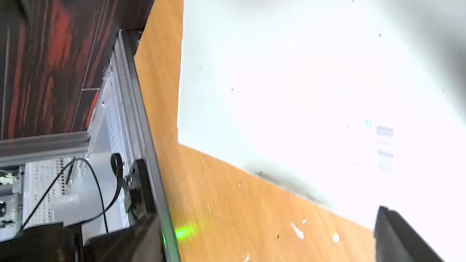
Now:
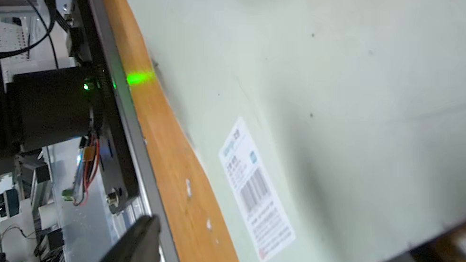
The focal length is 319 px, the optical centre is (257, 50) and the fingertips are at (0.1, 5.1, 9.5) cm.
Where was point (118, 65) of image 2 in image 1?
[168, 221]
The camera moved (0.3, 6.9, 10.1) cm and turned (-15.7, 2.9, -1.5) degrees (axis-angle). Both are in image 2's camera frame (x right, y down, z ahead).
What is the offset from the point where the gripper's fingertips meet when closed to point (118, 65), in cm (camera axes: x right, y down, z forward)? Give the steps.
In image 1: (168, 221)
Lens distortion: small, but non-square pixels can throw off triangulation
Depth ≈ 28.7 cm
Right of the camera = (x − centre x) × depth / focal length = (118 − 257) × 28.7 / 319 = -12.5 cm
Down from the camera = (y − centre y) × depth / focal length = (65 − 50) × 28.7 / 319 = 1.3 cm
Offset = (right, down, depth) − fingertips = (-12.5, 1.3, 28.7) − (0.1, 5.1, 9.5) = (-12.6, -3.8, 19.2) cm
Would the fingertips close on that exact spot? no
